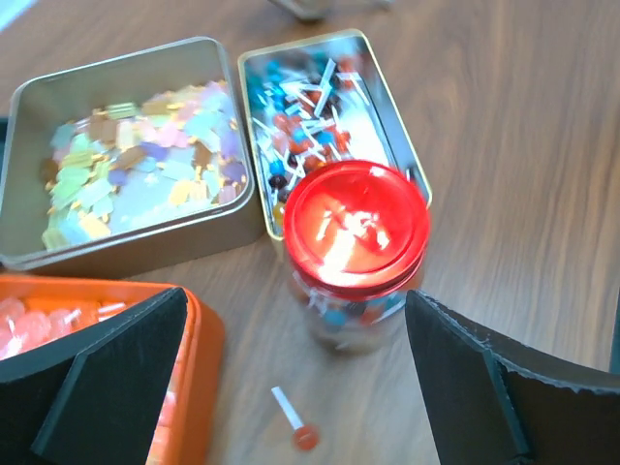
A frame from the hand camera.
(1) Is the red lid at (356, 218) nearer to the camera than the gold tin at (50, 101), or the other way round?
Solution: Going with the red lid.
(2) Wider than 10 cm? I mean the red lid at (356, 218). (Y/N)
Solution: N
